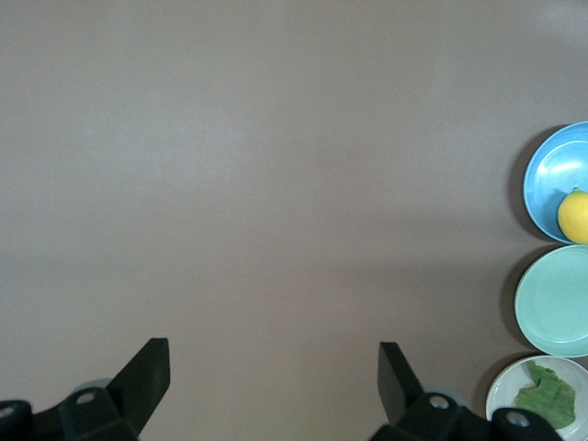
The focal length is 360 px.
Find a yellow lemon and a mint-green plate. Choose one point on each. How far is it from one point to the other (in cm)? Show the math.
Yellow lemon: at (572, 213), depth ~ 55.2 cm
Mint-green plate: at (552, 293), depth ~ 60.7 cm
Gap across the image ~ 13.6 cm
Depth gap = 60.7 - 55.2 = 5.5 cm
Straight-line distance = sqrt(gap across the image**2 + depth gap**2) = sqrt(13.6**2 + 5.5**2) = 14.7 cm
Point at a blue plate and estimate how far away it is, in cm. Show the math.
Location: (558, 165)
Edges: (555, 133), (555, 239)
Size in pixels = 239 - 133 = 106 px
Actual size ~ 17.1 cm
Depth = focal length * actual size / size in pixels = 360 * 17.1 / 106 = 58.1 cm
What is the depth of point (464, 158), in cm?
59.0
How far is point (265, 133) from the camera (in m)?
0.59
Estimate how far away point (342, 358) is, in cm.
63.8
